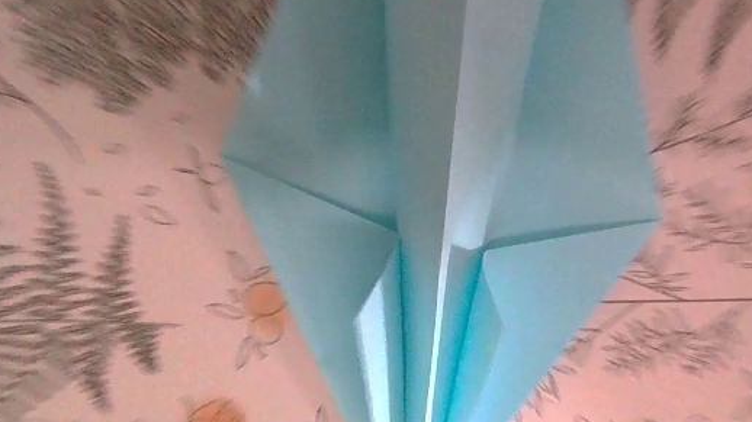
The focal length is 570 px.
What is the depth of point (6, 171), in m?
0.17
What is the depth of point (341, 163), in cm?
17.4
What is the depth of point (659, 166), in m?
0.19
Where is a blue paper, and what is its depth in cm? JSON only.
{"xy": [436, 157], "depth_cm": 15.0}
